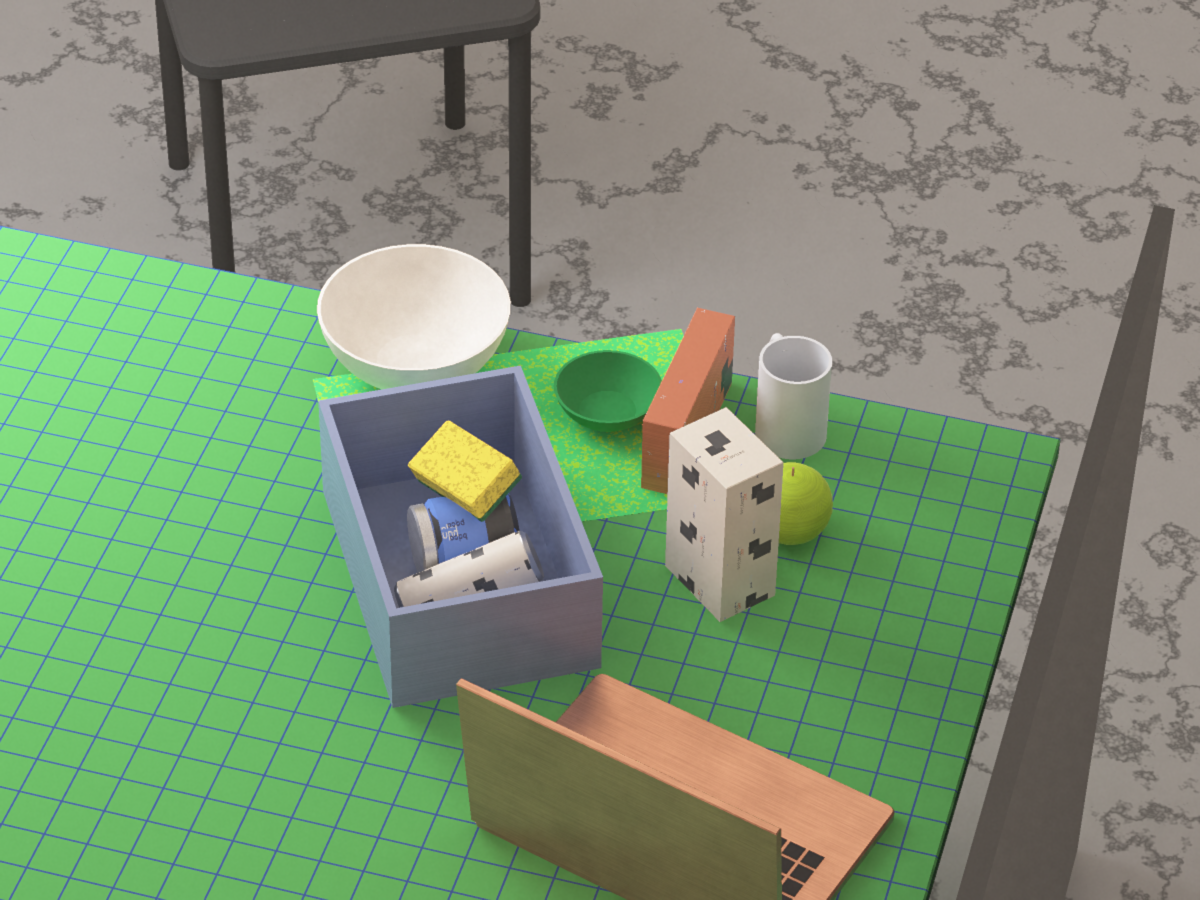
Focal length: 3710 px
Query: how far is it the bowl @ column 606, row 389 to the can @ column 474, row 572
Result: roughly 0.36 m
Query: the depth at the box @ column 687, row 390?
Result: roughly 3.62 m
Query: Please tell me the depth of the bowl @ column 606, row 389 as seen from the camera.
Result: roughly 3.75 m
